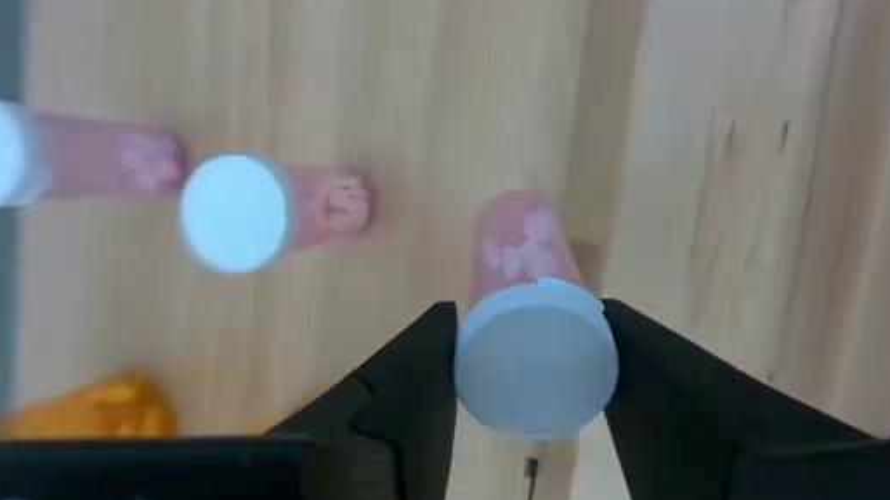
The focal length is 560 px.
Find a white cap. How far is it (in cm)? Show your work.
Pixel: (535, 361)
Edges: (457, 383), (613, 341)
Apparent size = √((613 − 457)² + (383 − 341)²) = 162 px
Actual size ≈ 2.5 cm
Distance = focal length × actual size / apparent size = 560 × 2.5 / 162 = 8.6 cm
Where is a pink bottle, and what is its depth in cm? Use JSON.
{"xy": [14, 155], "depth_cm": 13.2}
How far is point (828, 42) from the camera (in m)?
0.29
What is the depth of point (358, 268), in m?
0.18
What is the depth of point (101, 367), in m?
0.20
